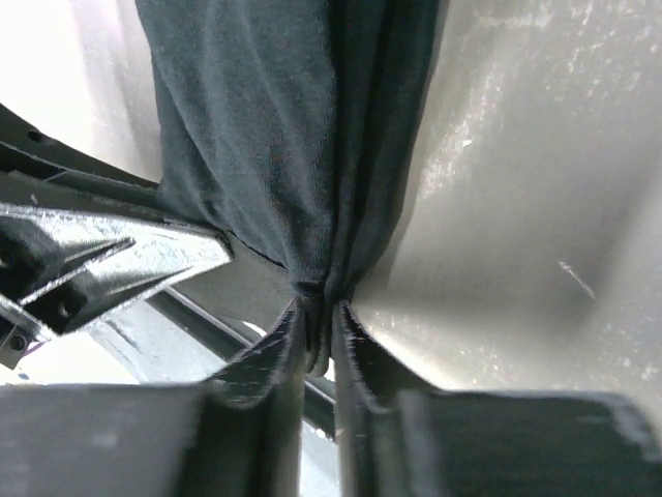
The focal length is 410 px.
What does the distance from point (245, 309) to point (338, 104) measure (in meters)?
0.108

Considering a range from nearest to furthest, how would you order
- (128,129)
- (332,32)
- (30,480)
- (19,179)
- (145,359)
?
(30,480) < (332,32) < (19,179) < (128,129) < (145,359)

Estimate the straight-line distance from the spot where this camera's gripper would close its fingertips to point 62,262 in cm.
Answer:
9.9

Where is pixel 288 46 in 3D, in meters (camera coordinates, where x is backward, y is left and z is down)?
(-0.103, 0.011, -0.053)

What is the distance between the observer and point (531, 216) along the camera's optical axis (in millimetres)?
99

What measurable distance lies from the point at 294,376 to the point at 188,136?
0.101 m

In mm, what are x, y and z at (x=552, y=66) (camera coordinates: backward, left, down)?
(-84, -46, -39)

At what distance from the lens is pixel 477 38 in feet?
0.296

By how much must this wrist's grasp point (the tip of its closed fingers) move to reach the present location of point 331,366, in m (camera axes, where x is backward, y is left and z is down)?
(-0.024, -0.004, 0.029)

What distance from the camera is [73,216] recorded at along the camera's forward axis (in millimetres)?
138

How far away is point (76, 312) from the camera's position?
0.543 ft

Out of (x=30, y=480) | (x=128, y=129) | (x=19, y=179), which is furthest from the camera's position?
(x=128, y=129)

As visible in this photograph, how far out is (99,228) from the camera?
14.4cm

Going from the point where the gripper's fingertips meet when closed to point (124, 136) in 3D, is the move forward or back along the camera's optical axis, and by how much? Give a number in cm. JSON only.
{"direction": "forward", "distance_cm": 5.8}

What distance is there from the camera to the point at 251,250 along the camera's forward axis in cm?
15.7

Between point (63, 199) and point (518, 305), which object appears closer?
point (518, 305)

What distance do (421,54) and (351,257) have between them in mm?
63

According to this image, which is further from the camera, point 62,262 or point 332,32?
point 62,262

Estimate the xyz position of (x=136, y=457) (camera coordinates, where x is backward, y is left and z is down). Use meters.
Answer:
(-0.031, 0.015, 0.016)

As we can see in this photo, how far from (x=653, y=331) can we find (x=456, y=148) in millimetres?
62

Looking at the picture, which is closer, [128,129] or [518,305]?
[518,305]

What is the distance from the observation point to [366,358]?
0.090 metres

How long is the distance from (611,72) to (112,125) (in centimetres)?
21.7

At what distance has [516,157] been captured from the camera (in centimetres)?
9.5

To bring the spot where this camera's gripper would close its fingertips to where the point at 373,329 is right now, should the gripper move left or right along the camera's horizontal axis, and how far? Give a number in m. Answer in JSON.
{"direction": "right", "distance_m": 0.020}

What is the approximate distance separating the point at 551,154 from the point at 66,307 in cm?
18.0

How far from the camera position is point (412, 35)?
0.096 meters
